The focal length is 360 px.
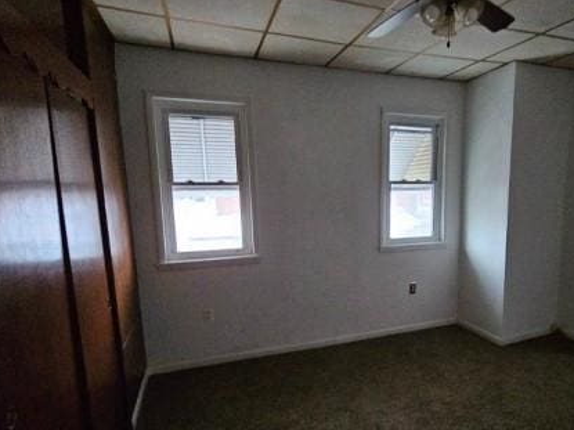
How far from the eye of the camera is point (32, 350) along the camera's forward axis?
128cm

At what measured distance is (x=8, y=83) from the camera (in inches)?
52.6

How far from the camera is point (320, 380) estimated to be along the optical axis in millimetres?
2789

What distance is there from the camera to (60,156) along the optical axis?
5.55 feet

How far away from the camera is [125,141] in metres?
3.06

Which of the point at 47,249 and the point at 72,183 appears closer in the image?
the point at 47,249

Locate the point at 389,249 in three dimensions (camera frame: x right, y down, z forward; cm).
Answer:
(105, 36, 354)

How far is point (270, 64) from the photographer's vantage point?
10.6 ft

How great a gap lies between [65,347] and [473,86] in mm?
3829

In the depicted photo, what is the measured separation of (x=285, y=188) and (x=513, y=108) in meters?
2.13

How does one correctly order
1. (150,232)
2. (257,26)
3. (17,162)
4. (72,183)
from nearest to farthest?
(17,162)
(72,183)
(257,26)
(150,232)

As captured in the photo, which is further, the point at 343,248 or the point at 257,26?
the point at 343,248

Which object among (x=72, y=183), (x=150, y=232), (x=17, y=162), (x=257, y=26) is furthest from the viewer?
(x=150, y=232)

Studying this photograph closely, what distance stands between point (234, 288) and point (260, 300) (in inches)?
10.2

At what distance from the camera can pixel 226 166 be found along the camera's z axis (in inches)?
128

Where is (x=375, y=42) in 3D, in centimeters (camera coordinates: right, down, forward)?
(67, -124, 273)

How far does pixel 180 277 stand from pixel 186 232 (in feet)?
1.21

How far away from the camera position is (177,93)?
3099 mm

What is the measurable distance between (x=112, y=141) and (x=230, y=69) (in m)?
1.09

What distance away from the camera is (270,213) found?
3287 millimetres

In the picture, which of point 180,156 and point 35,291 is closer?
point 35,291

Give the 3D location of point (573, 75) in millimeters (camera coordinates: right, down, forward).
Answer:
(2668, -1299, 3146)

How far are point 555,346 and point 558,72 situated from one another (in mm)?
2539
